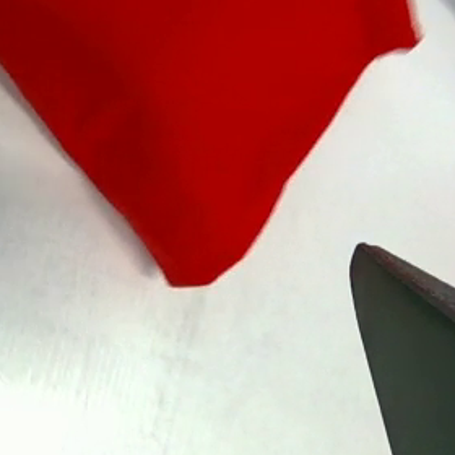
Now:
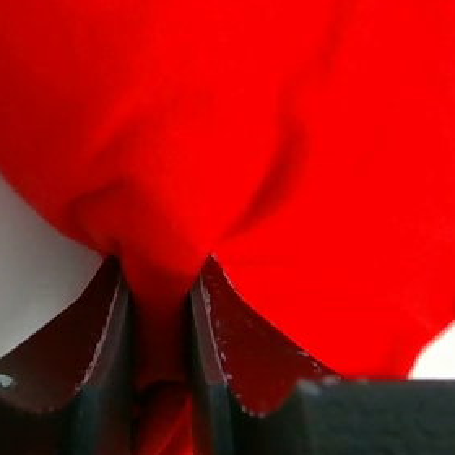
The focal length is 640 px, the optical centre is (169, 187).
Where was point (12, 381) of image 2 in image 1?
on the gripper
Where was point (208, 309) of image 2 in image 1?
on the gripper
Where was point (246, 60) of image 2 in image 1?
out of view
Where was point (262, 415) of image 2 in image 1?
on the gripper
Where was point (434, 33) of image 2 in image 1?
out of view
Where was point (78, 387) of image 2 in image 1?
on the gripper
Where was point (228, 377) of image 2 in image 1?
on the gripper
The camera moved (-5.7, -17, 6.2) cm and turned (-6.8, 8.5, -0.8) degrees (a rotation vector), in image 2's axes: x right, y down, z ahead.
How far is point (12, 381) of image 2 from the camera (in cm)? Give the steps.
In image 1: it moves with the camera, so can't triangulate
Depth by eye: about 7.3 cm
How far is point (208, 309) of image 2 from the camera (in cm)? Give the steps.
In image 1: it moves with the camera, so can't triangulate
Depth by eye: about 10.2 cm
